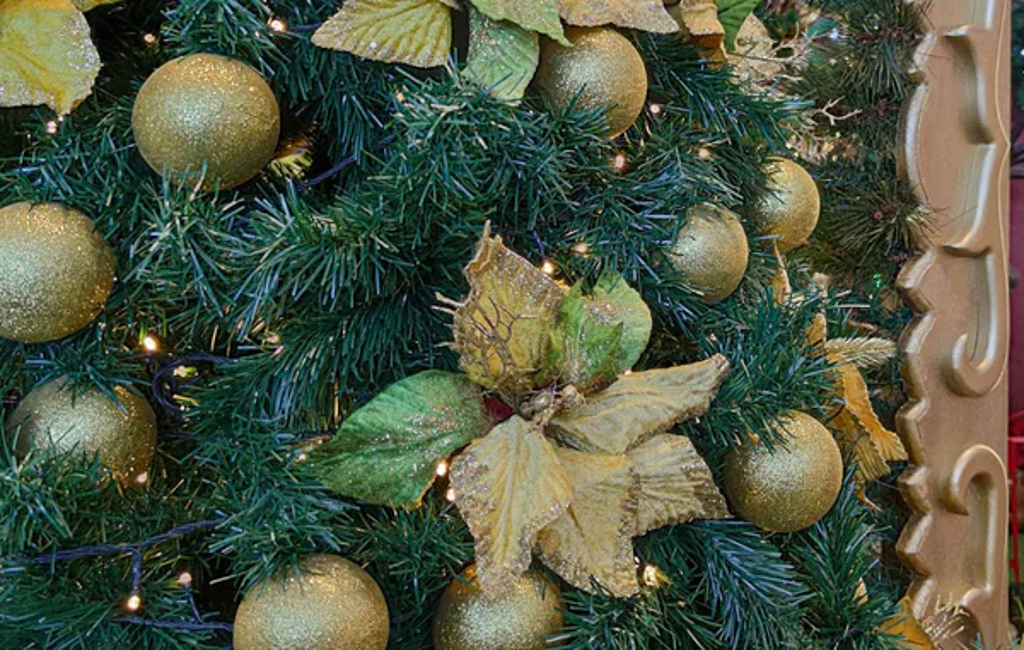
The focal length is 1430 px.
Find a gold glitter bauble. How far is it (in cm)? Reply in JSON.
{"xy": [207, 120], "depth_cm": 97.2}
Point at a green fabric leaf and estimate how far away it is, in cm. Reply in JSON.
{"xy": [403, 439], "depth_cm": 97.5}
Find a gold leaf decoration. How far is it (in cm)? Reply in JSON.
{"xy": [509, 497], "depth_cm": 94.3}
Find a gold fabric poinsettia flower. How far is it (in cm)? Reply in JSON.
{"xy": [550, 435], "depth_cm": 103.1}
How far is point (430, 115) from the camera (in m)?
0.968
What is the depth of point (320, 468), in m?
0.965
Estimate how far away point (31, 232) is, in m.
0.984
